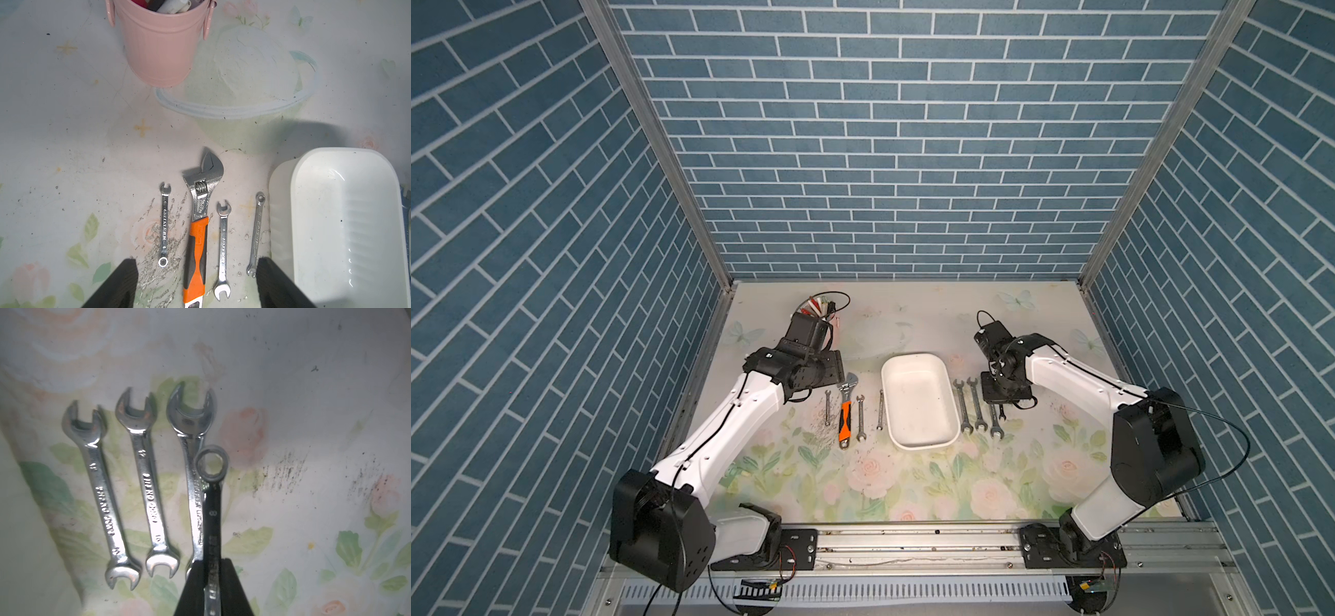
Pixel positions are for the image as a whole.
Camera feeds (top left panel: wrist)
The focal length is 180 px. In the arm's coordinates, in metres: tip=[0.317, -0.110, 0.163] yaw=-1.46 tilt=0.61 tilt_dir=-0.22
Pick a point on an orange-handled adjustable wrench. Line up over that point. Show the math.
Orange-handled adjustable wrench: pixel (197, 237)
Spot straight below the gripper: (170, 209)
Error right in the image ≈ 0.033 m
Error up in the image ≈ -0.030 m
Image right, in the arm's axes = (cos(yaw), sin(yaw)) = (cos(-1.46), sin(-1.46)) = (0.111, -0.994)
Image up, in the arm's axes = (-sin(yaw), cos(yaw)) = (0.994, 0.111)
Move = error right × image right + error up × image up = 0.033 × (0.111, -0.994) + (-0.030) × (0.994, 0.111) = (-0.026, -0.036) m
New position = tip + move = (0.317, -0.110) + (-0.026, -0.036) = (0.291, -0.146) m
Distance to move = √((-0.026)² + (-0.036)²) = 0.044 m
Already lined up (within 0.02 m)? 0.044 ≥ 0.02, so no
